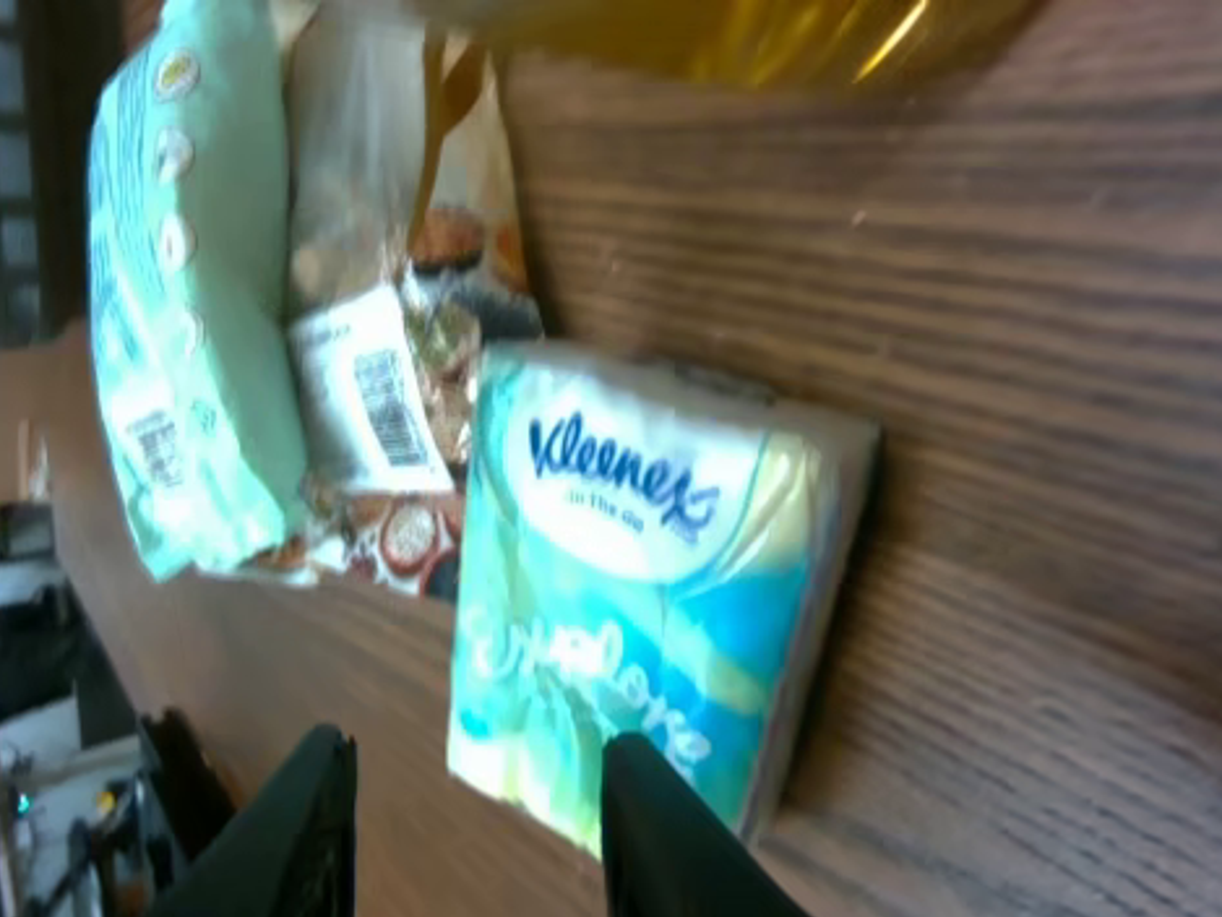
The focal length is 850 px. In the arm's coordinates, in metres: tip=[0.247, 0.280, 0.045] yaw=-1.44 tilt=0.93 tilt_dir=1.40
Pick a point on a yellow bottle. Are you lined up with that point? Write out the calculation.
Yellow bottle: at (759, 42)
Going straight down, the gripper lands at: (666, 705)
Gap right in the picture ≈ -0.006 m (as if seen from straight overhead; perspective puts the point's pixel right of the landing spot)
Gap up in the picture ≈ 0.085 m
Picture right, in the arm's axes = (cos(yaw), sin(yaw)) = (cos(-1.44), sin(-1.44)) = (0.130, -0.991)
Picture up, in the arm's axes = (-sin(yaw), cos(yaw)) = (0.991, 0.130)
Move = gap right * picture right + gap up * picture up = -0.006 * (0.130, -0.991) + 0.085 * (0.991, 0.130) = (0.083, 0.017) m
Target = tip + move = (0.247, 0.280) + (0.083, 0.017) = (0.330, 0.297) m
Length of the move = sqrt(0.083^2 + 0.017^2) = 0.085 m
Lined up (within 0.02 m)? 0.085 >= 0.02, so no
